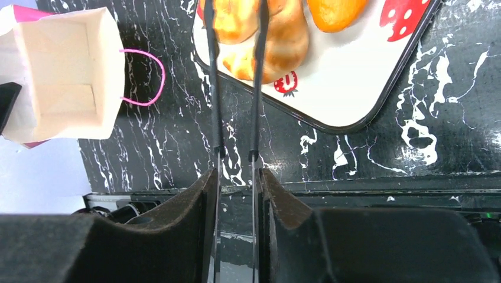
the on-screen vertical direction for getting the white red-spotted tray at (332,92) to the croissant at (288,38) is up
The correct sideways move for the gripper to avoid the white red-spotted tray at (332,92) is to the left.
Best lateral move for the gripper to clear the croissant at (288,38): left.
